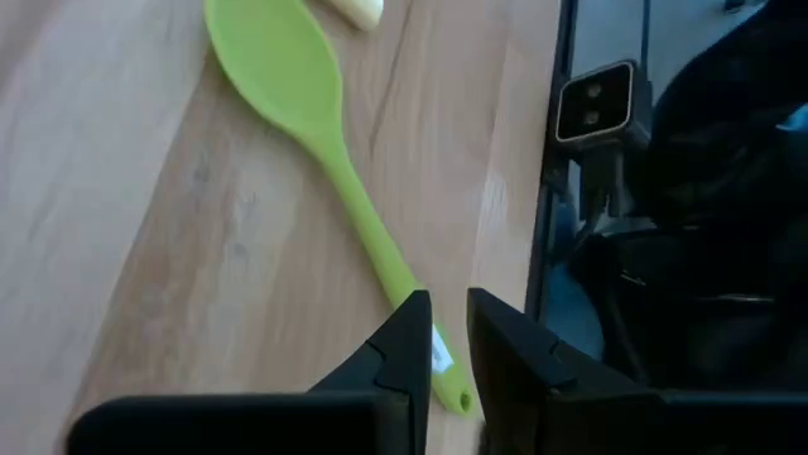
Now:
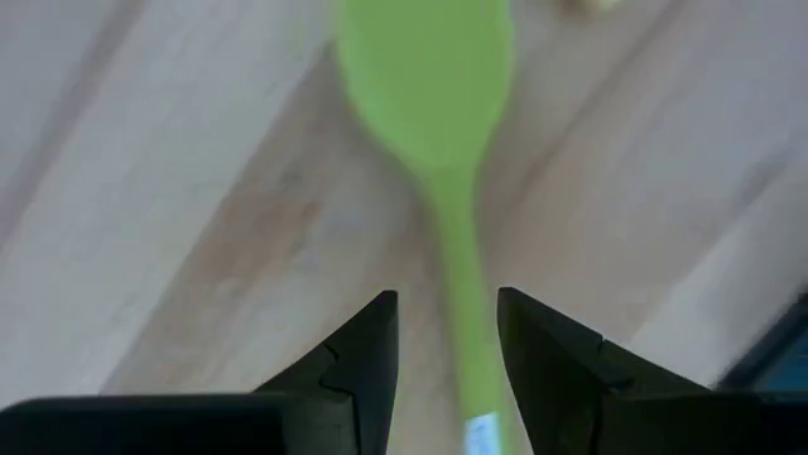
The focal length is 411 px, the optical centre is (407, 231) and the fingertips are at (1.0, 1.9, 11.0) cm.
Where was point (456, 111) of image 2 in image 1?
[315, 93]
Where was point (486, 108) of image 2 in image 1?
[332, 88]
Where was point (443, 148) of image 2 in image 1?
[316, 116]
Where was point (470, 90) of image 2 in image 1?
[318, 78]
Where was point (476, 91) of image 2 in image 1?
[322, 79]
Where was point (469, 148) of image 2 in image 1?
[332, 114]
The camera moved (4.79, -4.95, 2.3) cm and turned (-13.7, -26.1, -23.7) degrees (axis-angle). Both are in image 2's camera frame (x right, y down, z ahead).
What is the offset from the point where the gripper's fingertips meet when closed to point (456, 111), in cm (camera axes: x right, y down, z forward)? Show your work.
Same point in image 1: (315, 93)
Lens distortion: small
Without the rotation = (315, 93) rotated by (13.7, 26.1, 23.7) degrees = (600, -24)
Parallax in x = 600 - 456 = 144 px
Pixels from centre = 600 - 407 = 193 px
Depth = (focal length × move right - pixels from centre × move ahead) / parallax = (411 × 4.79 - 193 × 2.3) / 144 = (1968.69 - 443.9) / 144 = 1524.79 / 144 = 10.6 cm
Right of the camera = (x - centre x) × depth / focal length = (456 - 407) × 10.6 / 411 = 1.3 cm
Down from the camera = (y - centre y) × depth / focal length = (111 - 231) × 10.6 / 411 = -3.1 cm
Offset = (right, down, depth) - fingertips = (1.3, -3.1, 10.6) - (1.0, 1.9, 11.0) = (0.3, -5.0, -0.4) cm
Would closing now pinch that exact spot? no
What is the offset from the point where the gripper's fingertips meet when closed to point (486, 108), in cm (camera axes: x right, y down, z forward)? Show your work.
Same point in image 1: (332, 88)
Lens distortion: small
Without the rotation = (332, 88) rotated by (13.7, 26.1, 23.7) degrees = (623, -26)
Parallax in x = 623 - 486 = 137 px
Pixels from centre = 623 - 407 = 216 px
Depth = (focal length × move right - pixels from centre × move ahead) / parallax = (411 × 4.79 - 216 × 2.3) / 137 = (1968.69 - 496.8) / 137 = 1471.89 / 137 = 10.7 cm
Right of the camera = (x - centre x) × depth / focal length = (486 - 407) × 10.7 / 411 = 2.1 cm
Down from the camera = (y - centre y) × depth / focal length = (108 - 231) × 10.7 / 411 = -3.2 cm
Offset = (right, down, depth) - fingertips = (2.1, -3.2, 10.7) - (1.0, 1.9, 11.0) = (1.1, -5.1, -0.3) cm
Would closing now pinch that exact spot? no
